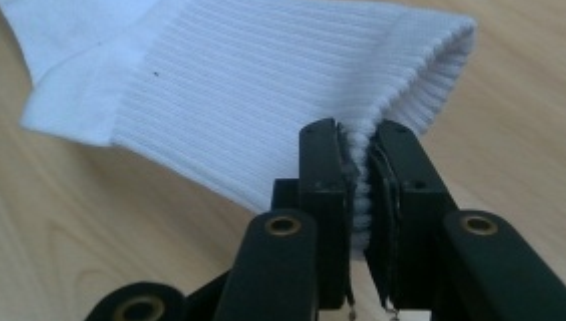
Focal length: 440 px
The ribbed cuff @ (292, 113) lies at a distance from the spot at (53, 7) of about 13.2cm.
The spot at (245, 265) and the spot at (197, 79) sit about 9.2cm from each other.
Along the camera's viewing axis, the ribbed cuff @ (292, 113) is 11.3cm out.
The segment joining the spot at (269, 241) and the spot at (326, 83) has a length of 5.8cm.
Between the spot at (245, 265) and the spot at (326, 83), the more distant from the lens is the spot at (326, 83).
